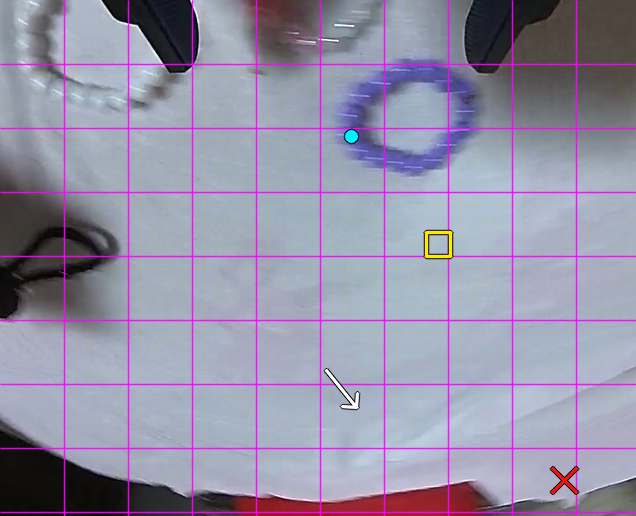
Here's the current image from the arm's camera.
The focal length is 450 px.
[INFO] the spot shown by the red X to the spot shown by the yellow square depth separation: 21 cm
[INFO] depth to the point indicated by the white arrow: 34 cm
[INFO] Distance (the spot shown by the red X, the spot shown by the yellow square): 41 cm
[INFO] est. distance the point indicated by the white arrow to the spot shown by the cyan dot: 24 cm
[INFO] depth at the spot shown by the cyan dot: 17 cm
